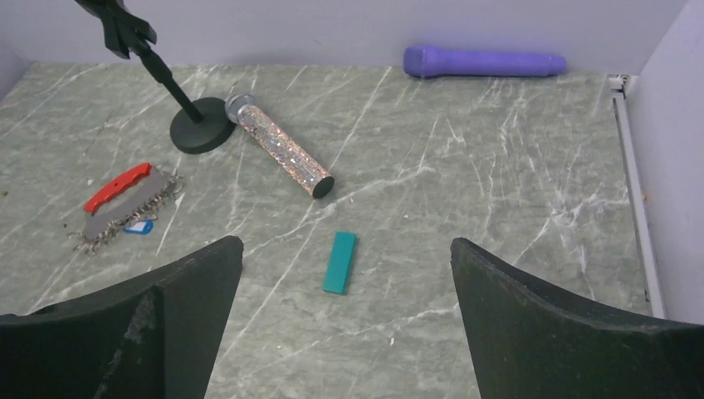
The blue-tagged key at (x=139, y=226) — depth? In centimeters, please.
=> about 52.0 centimeters
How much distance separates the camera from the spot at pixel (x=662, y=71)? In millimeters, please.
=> about 463 millimeters
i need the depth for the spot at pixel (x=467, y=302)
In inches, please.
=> about 4.9 inches
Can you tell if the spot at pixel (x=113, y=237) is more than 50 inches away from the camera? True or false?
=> false
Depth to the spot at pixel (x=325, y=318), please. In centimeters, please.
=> about 42.1 centimeters
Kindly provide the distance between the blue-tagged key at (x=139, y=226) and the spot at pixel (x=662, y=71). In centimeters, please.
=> about 74.6 centimeters
